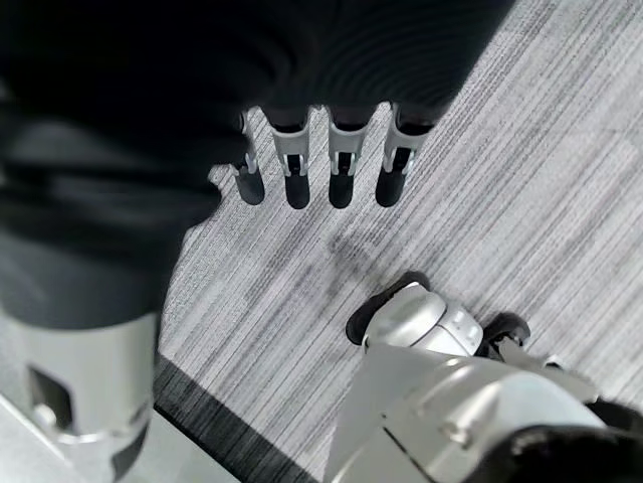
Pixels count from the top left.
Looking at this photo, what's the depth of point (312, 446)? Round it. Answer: 64 cm
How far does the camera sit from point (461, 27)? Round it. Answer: 6 cm
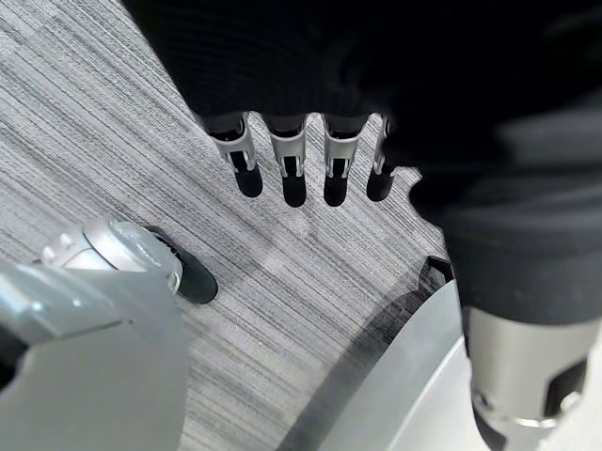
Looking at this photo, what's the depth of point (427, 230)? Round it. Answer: 64 cm
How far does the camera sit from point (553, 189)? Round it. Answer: 5 cm
